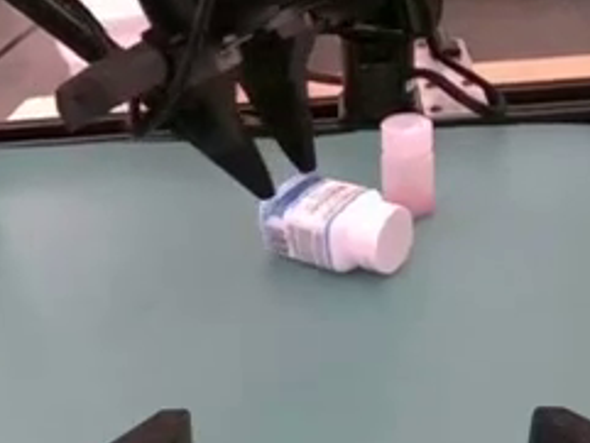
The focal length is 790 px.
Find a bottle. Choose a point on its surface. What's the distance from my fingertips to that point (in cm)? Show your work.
Where the fingertips would meet: at (358, 437), depth ≈ 10.9 cm
Bottle: at (331, 223), depth ≈ 45.9 cm
Forward = object depth - fingertip depth = 45.9 - 10.9 = 35.0 cm
Right of the fingertips ≈ 1.8 cm
Down from the fingertips ≈ -6.4 cm
Total distance = sqrt(forward^2 + right^2 + down^2) = sqrt(35.0^2 + 1.8^2 + (-6.4)^2) = 35.6 cm
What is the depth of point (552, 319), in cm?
40.8
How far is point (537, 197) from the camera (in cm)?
51.6
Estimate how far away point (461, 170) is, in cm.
55.6
